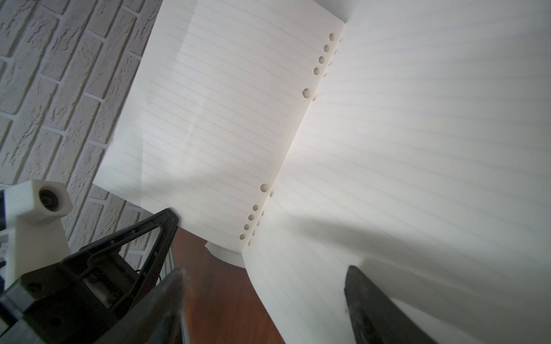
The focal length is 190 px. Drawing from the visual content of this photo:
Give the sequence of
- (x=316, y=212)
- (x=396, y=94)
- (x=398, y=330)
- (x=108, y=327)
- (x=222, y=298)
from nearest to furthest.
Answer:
(x=398, y=330), (x=396, y=94), (x=316, y=212), (x=108, y=327), (x=222, y=298)

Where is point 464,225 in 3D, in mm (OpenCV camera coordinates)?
(72, 19, 70)

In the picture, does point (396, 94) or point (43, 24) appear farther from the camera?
point (43, 24)

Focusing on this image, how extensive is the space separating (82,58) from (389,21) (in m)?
0.698

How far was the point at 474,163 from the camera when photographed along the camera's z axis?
0.070 m

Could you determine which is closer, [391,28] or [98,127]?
[391,28]

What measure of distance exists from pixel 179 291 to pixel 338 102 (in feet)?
0.466

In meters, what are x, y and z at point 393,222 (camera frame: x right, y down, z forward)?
(0.058, 0.023, 0.088)

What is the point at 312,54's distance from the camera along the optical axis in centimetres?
16.9

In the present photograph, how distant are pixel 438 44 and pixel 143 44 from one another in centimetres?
71.1

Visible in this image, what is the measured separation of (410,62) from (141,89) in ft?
0.690

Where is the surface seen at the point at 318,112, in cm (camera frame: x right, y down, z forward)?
(4.2, -4.3, 15.7)

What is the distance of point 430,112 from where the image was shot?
3.32 inches

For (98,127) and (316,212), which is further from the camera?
(98,127)

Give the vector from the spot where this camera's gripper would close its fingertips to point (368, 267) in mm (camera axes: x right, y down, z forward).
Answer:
(49, -6, -2)

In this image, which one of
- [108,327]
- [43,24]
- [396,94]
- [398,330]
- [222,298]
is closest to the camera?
[398,330]

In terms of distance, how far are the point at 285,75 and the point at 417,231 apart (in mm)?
146

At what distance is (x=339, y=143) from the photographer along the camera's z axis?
0.123 m

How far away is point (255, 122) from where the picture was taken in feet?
0.588

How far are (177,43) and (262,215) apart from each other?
0.556ft

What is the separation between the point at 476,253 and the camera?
0.066 metres

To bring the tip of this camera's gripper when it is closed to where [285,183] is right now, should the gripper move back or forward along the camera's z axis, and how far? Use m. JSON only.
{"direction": "forward", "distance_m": 0.070}

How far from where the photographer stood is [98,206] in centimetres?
53.0

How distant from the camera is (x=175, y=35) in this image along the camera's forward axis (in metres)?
0.180

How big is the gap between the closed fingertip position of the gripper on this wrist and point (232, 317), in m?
0.118

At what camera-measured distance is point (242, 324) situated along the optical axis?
0.536 feet

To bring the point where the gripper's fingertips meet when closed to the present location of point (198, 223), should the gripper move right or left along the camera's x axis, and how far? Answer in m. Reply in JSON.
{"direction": "left", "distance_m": 0.067}
